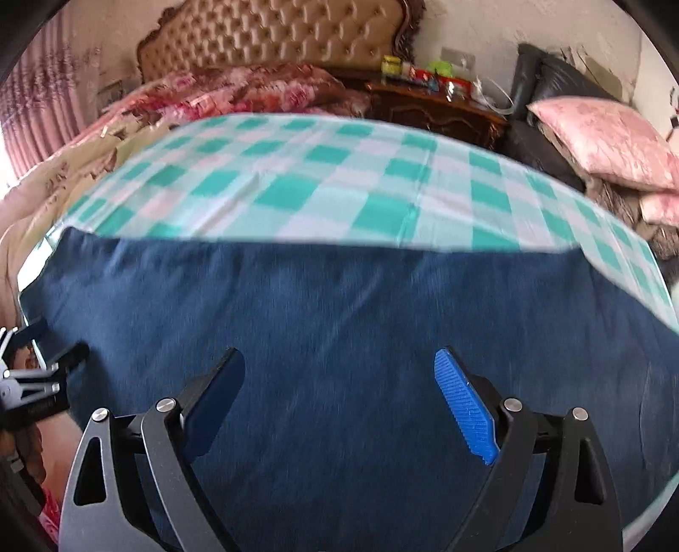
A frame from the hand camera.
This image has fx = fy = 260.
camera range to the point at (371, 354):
16 cm.
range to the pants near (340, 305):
18 cm.
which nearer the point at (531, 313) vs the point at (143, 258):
The point at (531, 313).
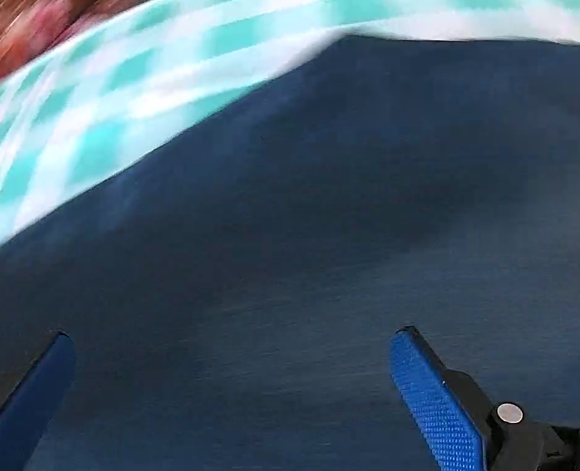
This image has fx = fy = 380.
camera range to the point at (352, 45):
22 cm.
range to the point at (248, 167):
20 cm.
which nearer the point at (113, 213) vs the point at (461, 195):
The point at (461, 195).
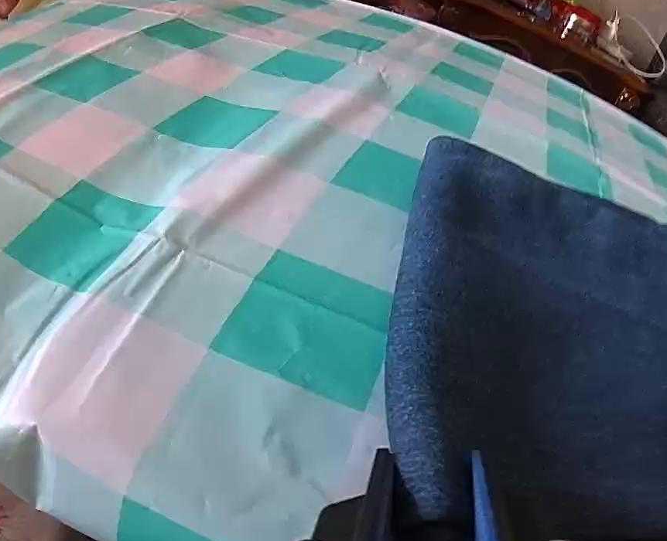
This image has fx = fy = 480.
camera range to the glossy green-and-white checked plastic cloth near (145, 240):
20 cm.
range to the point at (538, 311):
18 cm.
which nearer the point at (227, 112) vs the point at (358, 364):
The point at (358, 364).
